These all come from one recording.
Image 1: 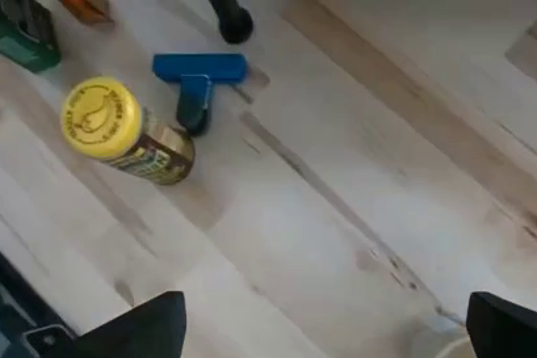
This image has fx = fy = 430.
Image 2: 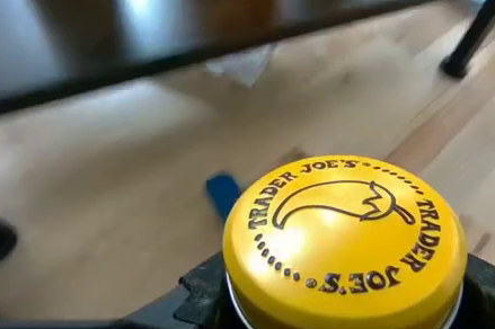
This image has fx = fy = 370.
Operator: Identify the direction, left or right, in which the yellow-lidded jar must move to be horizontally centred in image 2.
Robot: Left.
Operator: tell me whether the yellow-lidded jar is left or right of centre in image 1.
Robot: Left.
